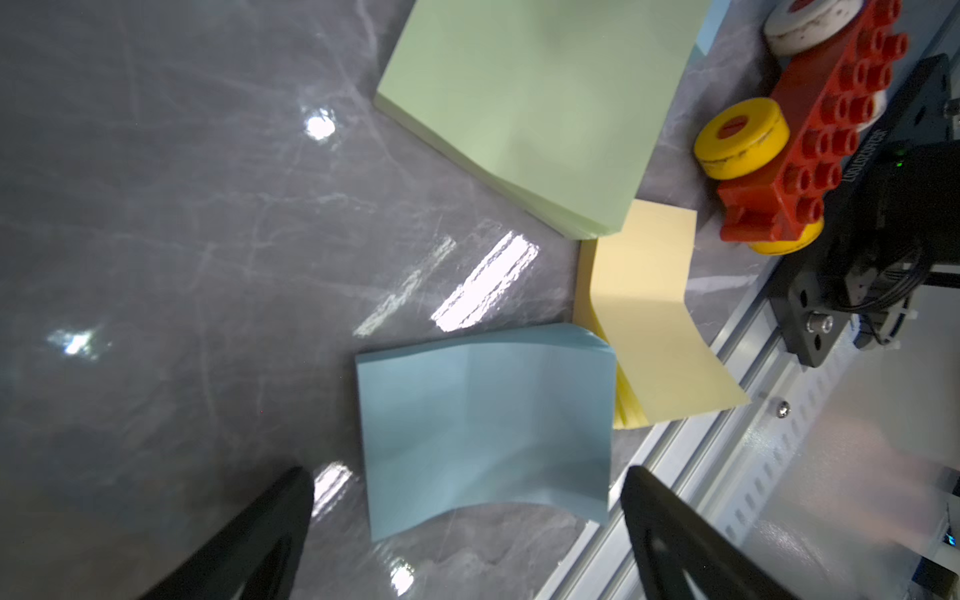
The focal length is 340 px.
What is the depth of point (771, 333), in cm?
19.6
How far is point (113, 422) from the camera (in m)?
0.078
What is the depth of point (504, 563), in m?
0.133
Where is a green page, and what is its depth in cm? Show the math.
Position in the image: (535, 88)
Opposite edges: (405, 27), (661, 127)
Size in the image = sqrt((661 - 405)^2 + (127 - 27)^2) = 275 px
Real size: about 7.5 cm
Depth = focal length * real size / size in the image = 340 * 7.5 / 275 = 9.3 cm
